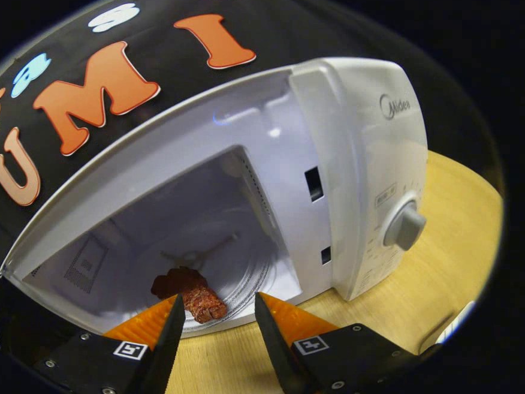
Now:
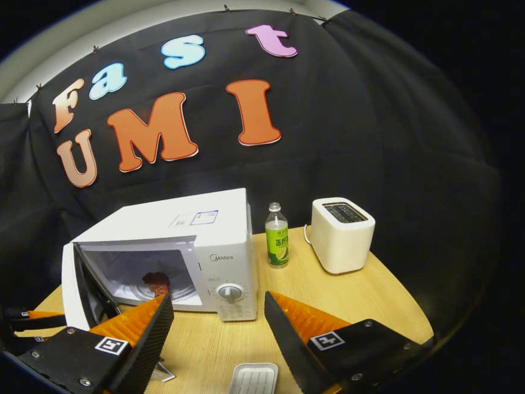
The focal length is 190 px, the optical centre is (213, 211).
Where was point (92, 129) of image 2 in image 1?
[19, 125]
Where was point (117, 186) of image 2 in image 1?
[67, 176]
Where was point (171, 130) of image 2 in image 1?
[117, 78]
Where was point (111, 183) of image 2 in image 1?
[59, 177]
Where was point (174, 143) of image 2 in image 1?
[125, 90]
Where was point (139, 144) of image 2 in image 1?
[78, 111]
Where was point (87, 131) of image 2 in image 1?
[14, 130]
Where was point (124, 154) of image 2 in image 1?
[63, 132]
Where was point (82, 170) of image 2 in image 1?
[23, 181]
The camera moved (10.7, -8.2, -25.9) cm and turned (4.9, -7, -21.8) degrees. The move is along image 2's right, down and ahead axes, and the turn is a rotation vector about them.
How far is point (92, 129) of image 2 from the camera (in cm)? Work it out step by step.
Same point in image 1: (19, 125)
Lens distortion: too large to triangulate
Estimated depth ≈ 65.1 cm
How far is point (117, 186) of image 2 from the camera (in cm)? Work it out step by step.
Same point in image 1: (67, 176)
Lens distortion: too large to triangulate
Estimated depth ≈ 75.8 cm
